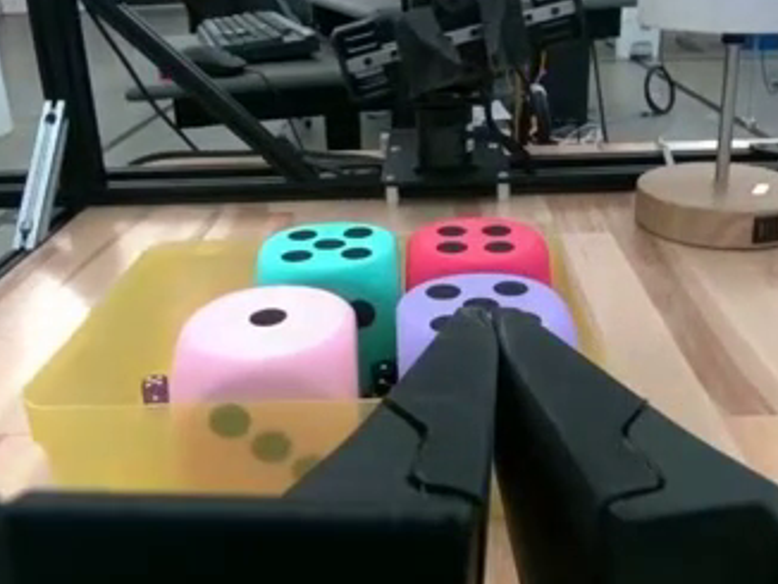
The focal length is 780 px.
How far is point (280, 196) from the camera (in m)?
0.769
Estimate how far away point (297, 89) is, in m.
1.062
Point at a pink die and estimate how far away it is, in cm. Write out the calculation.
Location: (268, 337)
Endpoints: (177, 344), (356, 344)
Apparent size = 356 - 177 = 179 px
Actual size ≈ 7.8 cm
Depth = focal length * actual size / apparent size = 780 * 7.8 / 179 = 34.0 cm
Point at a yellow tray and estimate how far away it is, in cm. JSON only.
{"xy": [125, 444], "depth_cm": 32.6}
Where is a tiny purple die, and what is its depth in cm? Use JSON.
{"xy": [418, 308], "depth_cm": 35.8}
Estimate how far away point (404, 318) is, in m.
0.355
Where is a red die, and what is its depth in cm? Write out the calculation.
Location: (466, 246)
Endpoints: (405, 254), (546, 250)
Apparent size = sqrt((546 - 405)^2 + (254 - 250)^2) = 141 px
Actual size ≈ 7.7 cm
Depth = focal length * actual size / apparent size = 780 * 7.7 / 141 = 42.6 cm
